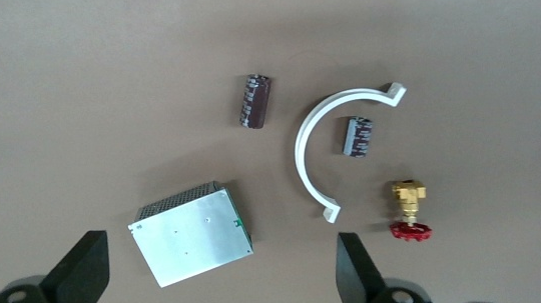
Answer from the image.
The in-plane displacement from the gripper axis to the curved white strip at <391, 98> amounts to 18.8 cm to the right and 4.5 cm up.
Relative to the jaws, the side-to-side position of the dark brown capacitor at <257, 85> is 2.3 cm to the right.
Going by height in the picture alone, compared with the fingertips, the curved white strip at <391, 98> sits higher.
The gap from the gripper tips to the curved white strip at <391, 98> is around 37.2 cm.
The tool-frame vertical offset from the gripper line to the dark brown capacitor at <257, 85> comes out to 6.2 cm up.
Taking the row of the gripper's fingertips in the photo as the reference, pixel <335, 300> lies below it.
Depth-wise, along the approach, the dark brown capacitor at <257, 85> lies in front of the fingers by 30.4 cm.
